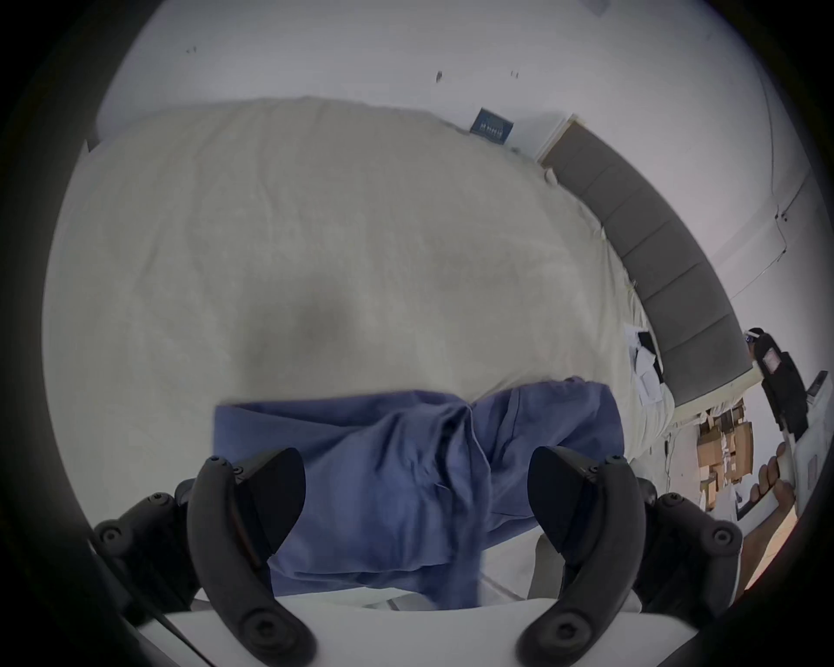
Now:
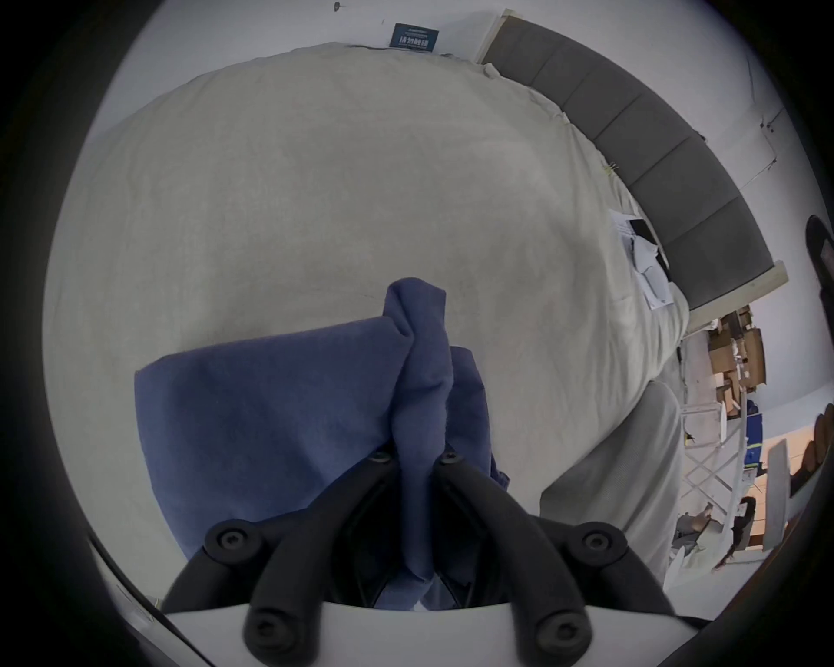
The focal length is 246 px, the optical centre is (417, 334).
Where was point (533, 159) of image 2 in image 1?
[578, 281]
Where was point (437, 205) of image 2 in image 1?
[522, 317]
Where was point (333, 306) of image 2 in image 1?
[465, 377]
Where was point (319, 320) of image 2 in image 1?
[457, 384]
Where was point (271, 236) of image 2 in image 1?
[425, 314]
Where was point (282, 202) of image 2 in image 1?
[431, 288]
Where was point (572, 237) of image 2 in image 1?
[595, 348]
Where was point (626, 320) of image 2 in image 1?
[621, 411]
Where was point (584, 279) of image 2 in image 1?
[598, 380]
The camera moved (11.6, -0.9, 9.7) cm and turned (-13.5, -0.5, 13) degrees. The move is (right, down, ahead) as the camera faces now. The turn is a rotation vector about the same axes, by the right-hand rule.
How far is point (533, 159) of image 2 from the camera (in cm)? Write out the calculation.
Match in image 1: (578, 281)
Lens distortion: too large to triangulate
Estimated depth ≈ 29.9 cm
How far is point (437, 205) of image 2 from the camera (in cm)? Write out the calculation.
Match in image 1: (522, 317)
Lens distortion: too large to triangulate
Estimated depth ≈ 21.8 cm
